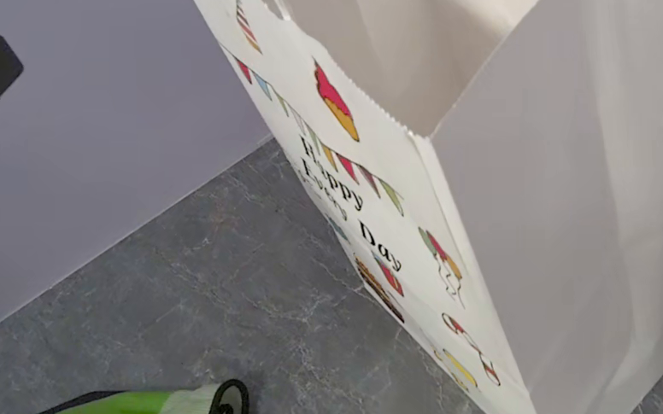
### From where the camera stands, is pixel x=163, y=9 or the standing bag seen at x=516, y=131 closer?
standing bag seen at x=516, y=131

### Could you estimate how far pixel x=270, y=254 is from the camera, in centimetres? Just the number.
52.4

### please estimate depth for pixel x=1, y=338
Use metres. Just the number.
0.599

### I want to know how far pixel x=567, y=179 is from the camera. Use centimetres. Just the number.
17.1

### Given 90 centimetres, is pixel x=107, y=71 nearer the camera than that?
Yep

